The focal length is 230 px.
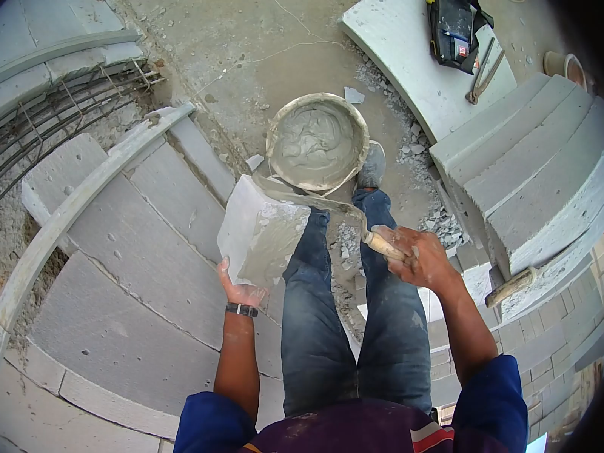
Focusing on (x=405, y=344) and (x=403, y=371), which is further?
(x=405, y=344)

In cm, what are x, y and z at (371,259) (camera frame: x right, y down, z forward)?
(20.5, 9.4, 65.2)

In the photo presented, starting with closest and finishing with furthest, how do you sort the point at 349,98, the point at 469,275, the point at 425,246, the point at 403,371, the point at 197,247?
the point at 425,246
the point at 403,371
the point at 197,247
the point at 349,98
the point at 469,275

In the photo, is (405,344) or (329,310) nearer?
(405,344)

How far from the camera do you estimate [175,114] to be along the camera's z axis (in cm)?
54.3

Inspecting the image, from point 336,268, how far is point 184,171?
36.03 inches

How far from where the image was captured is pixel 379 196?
2.505 feet

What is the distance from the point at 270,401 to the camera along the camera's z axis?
0.581 meters

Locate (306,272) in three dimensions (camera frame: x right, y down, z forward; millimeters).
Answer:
(15, 129, 639)

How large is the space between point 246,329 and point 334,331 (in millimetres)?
231

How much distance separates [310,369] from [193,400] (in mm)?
274

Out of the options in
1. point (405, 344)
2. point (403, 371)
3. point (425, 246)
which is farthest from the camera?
point (405, 344)

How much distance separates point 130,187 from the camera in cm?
40.2

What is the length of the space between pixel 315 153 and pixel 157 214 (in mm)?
491

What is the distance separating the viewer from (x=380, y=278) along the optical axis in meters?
0.570

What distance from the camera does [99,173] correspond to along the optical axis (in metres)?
0.298

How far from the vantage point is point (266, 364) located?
0.647 meters

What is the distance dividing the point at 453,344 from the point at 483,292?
44.85 inches

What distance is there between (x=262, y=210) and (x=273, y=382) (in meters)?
0.590

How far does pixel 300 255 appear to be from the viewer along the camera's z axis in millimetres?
769

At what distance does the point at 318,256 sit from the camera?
73.0 cm

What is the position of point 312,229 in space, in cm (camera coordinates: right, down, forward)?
(3.5, 0.9, 80.4)
